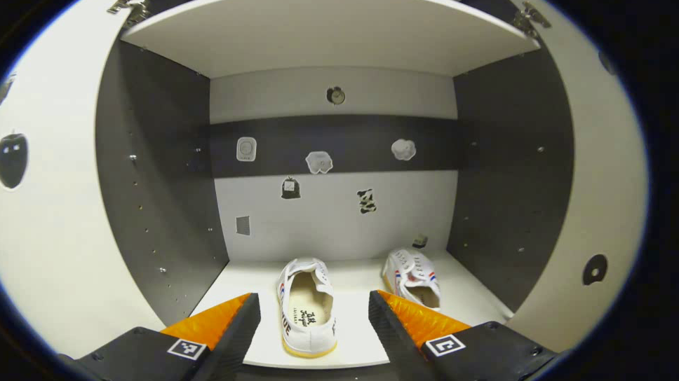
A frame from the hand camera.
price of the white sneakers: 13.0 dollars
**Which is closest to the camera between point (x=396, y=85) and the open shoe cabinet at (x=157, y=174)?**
the open shoe cabinet at (x=157, y=174)

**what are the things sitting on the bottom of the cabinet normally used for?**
they're worn on the feet for walking around.

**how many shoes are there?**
two shoes

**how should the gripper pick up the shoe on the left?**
gently pinch one side wall

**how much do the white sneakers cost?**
13.0 dollars

